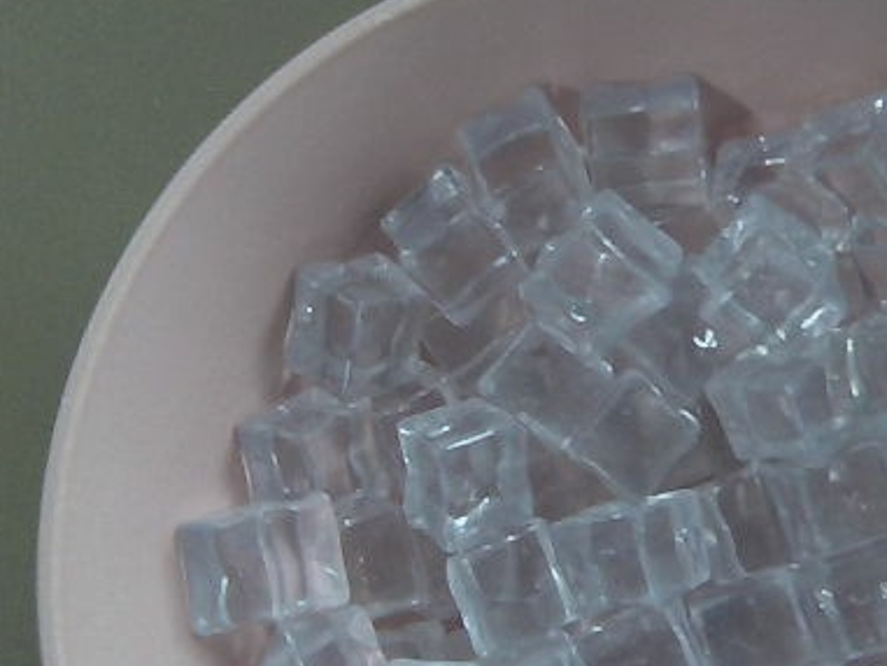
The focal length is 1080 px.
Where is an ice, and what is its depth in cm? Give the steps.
Position in the image: (264, 562)
Edge pixels: (185, 581), (337, 545)
Span in the image = sqrt((337 - 185)**2 + (581 - 545)**2) = 156 px
Real span ~ 2.8 cm
Distance = focal length * real span / span in the image = 1080 * 2.8 / 156 = 19.4 cm
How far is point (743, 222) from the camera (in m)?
0.218
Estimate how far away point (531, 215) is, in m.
0.223
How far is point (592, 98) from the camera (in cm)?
22.3
